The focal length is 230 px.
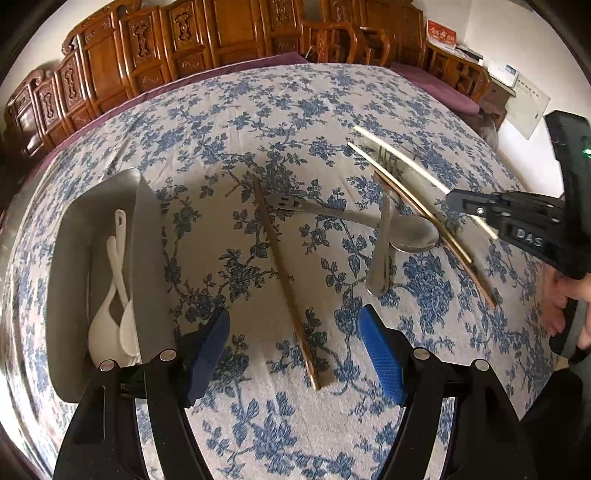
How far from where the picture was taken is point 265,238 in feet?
0.64

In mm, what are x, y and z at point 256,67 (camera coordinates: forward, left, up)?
(720, 165, 780)

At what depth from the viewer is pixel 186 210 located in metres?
0.21

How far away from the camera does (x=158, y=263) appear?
0.555 feet

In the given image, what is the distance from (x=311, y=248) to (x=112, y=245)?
0.662 feet

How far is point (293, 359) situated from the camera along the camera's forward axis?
148 millimetres

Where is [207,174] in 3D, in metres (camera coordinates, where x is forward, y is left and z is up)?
(0.234, 0.099, 0.087)

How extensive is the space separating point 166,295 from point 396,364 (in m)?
0.17

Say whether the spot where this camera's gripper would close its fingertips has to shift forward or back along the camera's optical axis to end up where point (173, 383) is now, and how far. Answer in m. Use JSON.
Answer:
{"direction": "back", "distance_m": 0.069}

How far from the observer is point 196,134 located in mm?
279

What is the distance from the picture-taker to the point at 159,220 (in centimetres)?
19.3

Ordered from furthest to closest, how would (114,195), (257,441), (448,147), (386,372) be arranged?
1. (448,147)
2. (114,195)
3. (257,441)
4. (386,372)

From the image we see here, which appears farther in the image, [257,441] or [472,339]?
[472,339]

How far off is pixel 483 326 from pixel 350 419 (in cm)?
14.9

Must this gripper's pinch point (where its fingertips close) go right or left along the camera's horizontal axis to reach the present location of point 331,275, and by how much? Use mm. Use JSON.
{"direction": "right", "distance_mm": 29}

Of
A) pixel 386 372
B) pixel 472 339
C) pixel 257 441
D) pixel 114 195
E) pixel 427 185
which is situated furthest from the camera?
pixel 427 185

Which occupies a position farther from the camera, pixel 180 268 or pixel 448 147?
pixel 448 147

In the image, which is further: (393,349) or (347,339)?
(347,339)

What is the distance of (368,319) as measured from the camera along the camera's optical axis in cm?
10.6

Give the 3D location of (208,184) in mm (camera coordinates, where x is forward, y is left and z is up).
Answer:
(227, 94, 73)

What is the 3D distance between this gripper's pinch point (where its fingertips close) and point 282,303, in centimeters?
3.8

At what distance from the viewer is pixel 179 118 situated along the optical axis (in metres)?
0.31

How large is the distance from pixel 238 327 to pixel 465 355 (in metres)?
0.19

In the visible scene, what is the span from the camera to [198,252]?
0.19 m

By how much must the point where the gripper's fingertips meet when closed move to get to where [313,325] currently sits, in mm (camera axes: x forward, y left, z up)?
(29, -14, -19)

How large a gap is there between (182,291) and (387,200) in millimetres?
212
